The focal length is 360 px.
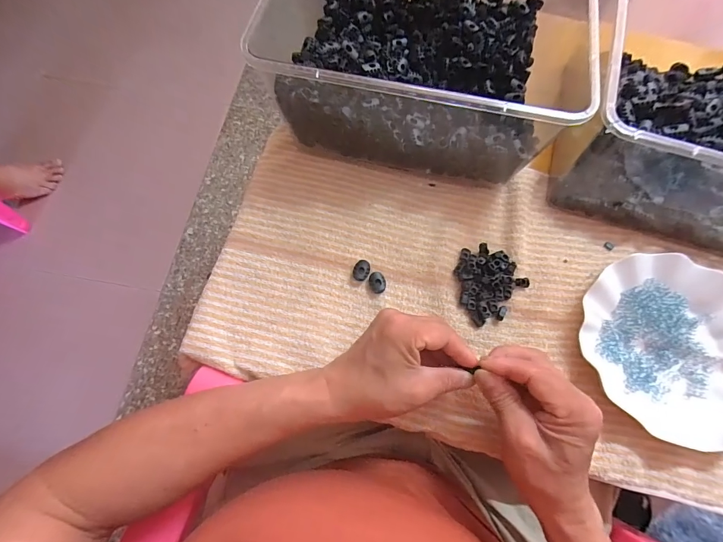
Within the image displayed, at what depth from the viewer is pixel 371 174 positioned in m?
0.432

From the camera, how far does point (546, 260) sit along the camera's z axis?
39.7 cm

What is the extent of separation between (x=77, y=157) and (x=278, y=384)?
1.211m

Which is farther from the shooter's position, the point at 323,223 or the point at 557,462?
the point at 323,223

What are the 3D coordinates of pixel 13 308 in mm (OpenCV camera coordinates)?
(-1039, 111, 1072)

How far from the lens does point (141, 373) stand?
0.823m

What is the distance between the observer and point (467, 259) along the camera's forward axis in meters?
0.388

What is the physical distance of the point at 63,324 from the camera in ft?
4.070

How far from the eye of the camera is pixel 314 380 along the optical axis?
29.7 centimetres

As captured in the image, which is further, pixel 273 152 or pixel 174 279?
pixel 174 279

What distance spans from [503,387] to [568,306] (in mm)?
145

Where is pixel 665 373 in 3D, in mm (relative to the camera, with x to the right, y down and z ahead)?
(298, 101, 351)

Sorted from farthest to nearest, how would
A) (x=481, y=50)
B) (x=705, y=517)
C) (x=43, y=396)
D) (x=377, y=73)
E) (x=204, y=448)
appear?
(x=43, y=396) → (x=705, y=517) → (x=481, y=50) → (x=377, y=73) → (x=204, y=448)

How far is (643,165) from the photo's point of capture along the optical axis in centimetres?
38.1

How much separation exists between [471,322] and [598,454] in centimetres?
16.2

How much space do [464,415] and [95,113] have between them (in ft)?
4.439

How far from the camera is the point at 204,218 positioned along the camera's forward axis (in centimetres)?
99.2

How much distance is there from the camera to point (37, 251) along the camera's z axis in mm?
1113

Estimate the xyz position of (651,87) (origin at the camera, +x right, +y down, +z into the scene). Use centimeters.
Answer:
(32.1, -20.3, 39.7)

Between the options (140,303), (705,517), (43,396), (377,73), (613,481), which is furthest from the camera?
(140,303)

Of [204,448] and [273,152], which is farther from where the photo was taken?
[273,152]

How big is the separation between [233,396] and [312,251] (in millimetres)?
170

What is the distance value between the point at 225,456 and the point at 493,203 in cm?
37.3
